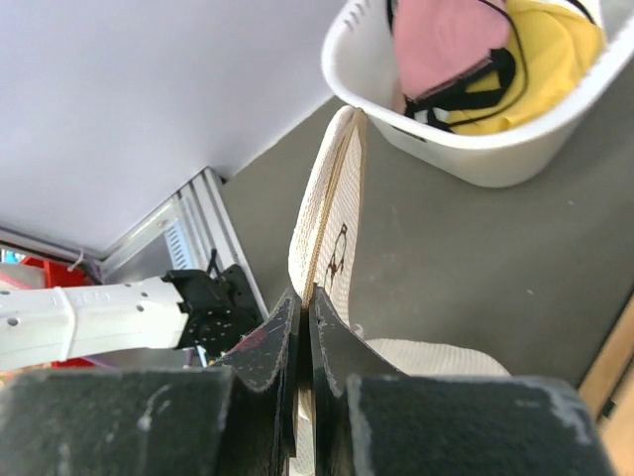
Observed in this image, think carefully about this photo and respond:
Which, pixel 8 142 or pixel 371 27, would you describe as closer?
pixel 371 27

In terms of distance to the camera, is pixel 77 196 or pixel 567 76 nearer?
pixel 567 76

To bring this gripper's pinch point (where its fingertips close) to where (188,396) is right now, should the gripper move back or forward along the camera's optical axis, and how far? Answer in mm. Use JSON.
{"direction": "back", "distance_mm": 116}

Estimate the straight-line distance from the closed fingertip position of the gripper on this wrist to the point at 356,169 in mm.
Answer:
56

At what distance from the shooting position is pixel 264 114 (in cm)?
66.3

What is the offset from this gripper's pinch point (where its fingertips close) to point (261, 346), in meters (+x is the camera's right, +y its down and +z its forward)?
(-0.009, 0.004, -0.060)

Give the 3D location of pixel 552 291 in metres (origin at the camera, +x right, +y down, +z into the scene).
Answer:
(0.243, 0.051, 0.396)

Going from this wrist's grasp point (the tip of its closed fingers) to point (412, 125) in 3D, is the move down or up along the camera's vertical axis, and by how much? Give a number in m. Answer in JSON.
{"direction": "up", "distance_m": 0.130}

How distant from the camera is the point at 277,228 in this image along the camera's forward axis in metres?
0.58

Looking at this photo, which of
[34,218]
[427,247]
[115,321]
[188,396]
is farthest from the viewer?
[34,218]

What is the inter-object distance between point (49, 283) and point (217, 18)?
498mm

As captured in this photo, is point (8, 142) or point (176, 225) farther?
point (176, 225)

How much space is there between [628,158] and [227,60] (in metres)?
0.51

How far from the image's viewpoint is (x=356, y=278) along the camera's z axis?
500 millimetres

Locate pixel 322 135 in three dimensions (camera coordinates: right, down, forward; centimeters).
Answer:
(0.9, -16.4, 60.1)

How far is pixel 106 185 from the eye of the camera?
2.091ft

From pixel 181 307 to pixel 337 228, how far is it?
0.31 metres

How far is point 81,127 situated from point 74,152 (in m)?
0.05

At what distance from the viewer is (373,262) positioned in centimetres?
49.6

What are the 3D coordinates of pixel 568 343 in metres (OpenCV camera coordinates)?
(0.246, 0.100, 0.376)

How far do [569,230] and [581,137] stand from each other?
0.11 metres

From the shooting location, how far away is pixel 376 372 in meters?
0.07

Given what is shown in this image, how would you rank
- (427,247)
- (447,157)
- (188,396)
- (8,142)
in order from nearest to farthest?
1. (188,396)
2. (447,157)
3. (427,247)
4. (8,142)

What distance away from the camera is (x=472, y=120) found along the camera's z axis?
0.41 metres

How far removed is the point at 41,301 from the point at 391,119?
358 millimetres

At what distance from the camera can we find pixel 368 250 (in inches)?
19.89

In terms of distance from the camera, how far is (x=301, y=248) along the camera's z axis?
0.13 metres
